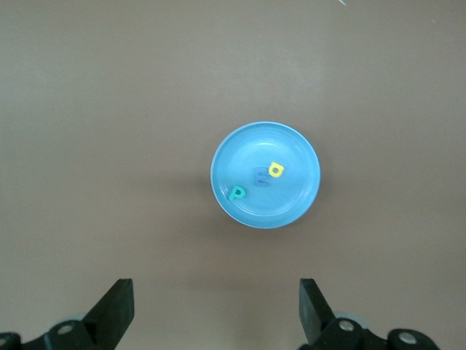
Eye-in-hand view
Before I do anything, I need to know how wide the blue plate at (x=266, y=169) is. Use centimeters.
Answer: Roughly 19.7 centimeters.
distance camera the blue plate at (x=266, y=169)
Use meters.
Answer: It's 0.523 meters away.
